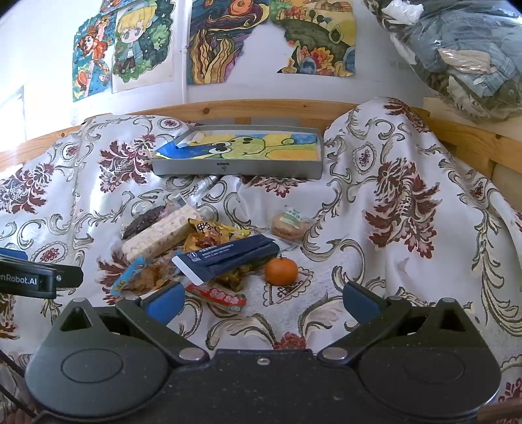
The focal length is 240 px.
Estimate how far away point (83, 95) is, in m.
0.678
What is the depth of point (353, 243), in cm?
27.2
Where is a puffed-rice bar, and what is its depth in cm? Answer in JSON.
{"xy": [160, 236], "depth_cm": 31.9}
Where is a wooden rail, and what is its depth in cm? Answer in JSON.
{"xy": [261, 109], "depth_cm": 63.5}
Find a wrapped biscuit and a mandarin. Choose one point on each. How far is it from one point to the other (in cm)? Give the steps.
Wrapped biscuit: pixel (289, 225), depth ≈ 33.3 cm
Mandarin: pixel (281, 271), depth ≈ 26.3 cm
Gap in the image plane ≈ 5.2 cm
Depth gap = 33.3 − 26.3 = 7.0 cm
Straight-line distance = √(gap in the image plane² + depth gap²) = √(5.2² + 7.0²) = 8.7 cm
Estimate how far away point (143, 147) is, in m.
0.501
